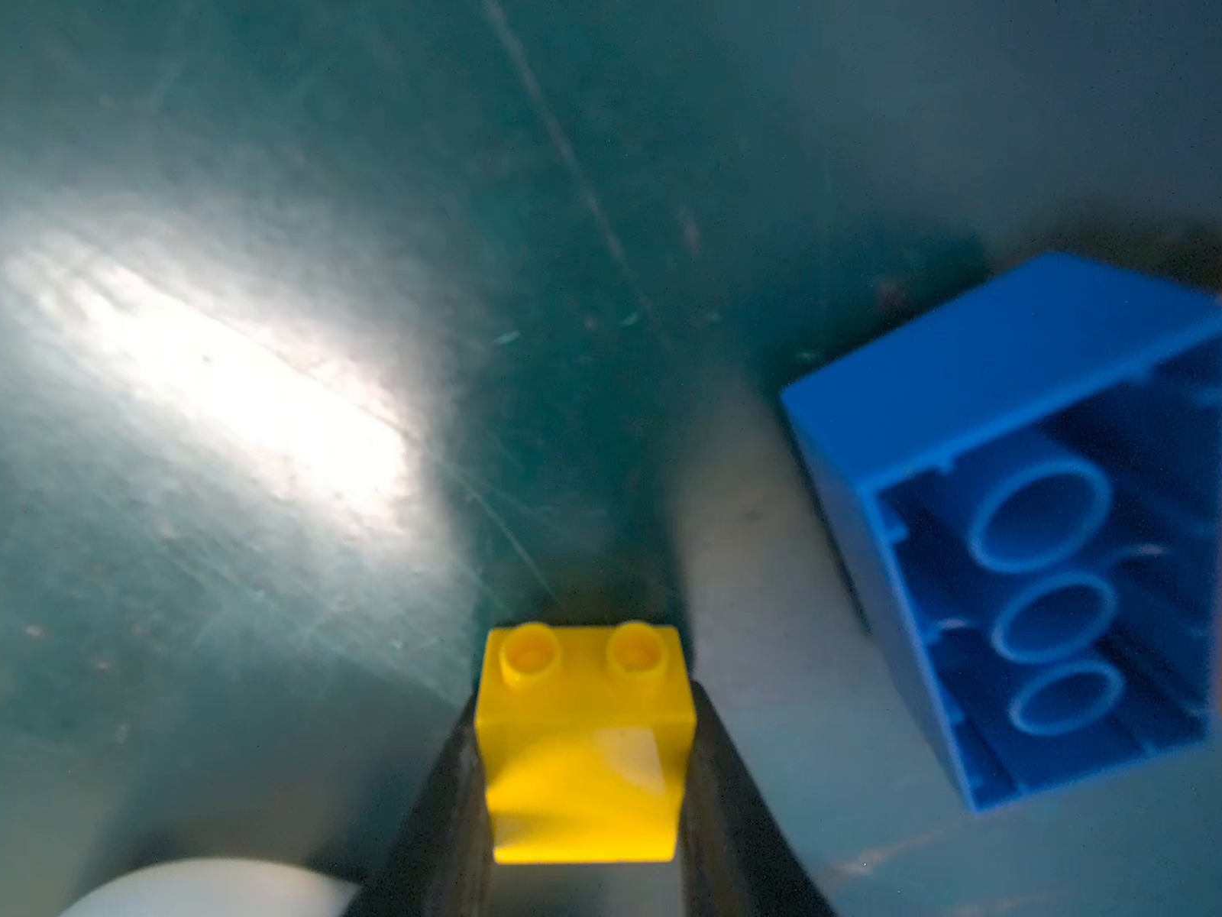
The estimated depth of the chunky yellow lego near 585,704 from the camera is 7 centimetres.
Width-wise, the chunky yellow lego near 585,704 comes in at 3 centimetres.
From the viewpoint of this photo, the blue lego near 967,428 is 5 centimetres away.
